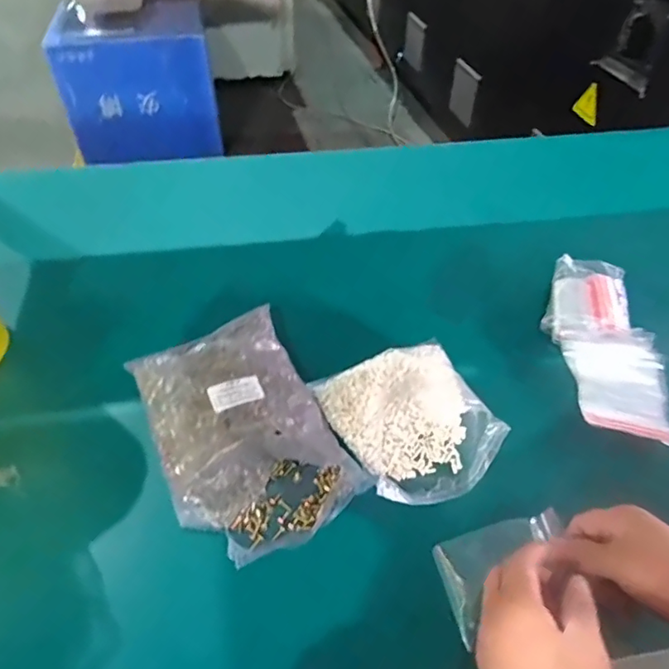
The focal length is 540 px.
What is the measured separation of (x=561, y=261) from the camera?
28.01 inches

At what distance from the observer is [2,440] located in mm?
538

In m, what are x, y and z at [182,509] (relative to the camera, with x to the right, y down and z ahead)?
(-0.139, 0.160, 0.492)

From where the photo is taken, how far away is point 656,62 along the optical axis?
4.866 ft

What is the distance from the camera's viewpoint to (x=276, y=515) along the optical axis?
0.49 meters

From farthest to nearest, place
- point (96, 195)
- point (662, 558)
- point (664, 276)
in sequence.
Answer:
point (96, 195) → point (664, 276) → point (662, 558)

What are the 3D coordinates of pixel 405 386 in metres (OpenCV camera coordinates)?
(0.077, 0.056, 0.584)

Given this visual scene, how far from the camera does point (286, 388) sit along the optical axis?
55.2cm

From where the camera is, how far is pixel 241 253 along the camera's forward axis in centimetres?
69.3

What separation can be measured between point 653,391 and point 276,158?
694 millimetres

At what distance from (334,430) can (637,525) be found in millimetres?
275

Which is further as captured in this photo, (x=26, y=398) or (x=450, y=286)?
(x=450, y=286)

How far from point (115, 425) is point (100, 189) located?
0.51m

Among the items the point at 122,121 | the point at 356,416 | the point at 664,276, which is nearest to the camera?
the point at 356,416

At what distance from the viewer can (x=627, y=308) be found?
64.8 cm

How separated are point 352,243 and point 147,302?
0.29 meters

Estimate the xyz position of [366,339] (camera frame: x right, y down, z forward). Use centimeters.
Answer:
(4.1, 0.6, 68.9)

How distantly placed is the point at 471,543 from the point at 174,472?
0.917ft

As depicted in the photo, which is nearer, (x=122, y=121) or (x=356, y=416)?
(x=356, y=416)

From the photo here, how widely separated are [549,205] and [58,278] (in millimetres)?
837

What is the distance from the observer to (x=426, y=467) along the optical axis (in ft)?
1.74

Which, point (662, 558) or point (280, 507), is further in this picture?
point (280, 507)

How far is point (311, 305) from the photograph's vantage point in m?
0.69
